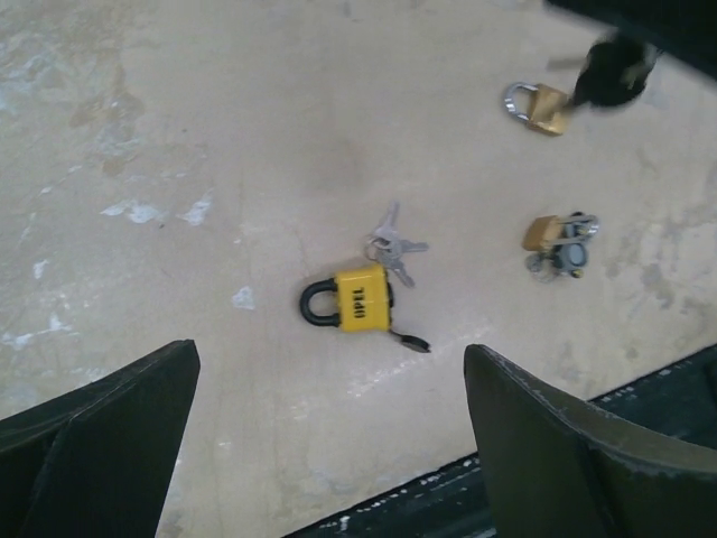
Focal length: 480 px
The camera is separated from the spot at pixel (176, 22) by 0.335 m.
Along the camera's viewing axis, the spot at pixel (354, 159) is 0.371 m out.
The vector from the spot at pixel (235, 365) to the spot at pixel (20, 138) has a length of 0.206 m.
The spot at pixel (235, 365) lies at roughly 0.346 m from the camera.
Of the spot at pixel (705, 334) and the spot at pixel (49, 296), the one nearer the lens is the spot at pixel (49, 296).
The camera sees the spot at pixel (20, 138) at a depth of 0.309 m.
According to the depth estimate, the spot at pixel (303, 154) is 0.360 m from the camera.
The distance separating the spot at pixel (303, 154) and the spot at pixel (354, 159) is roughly 0.040 m.
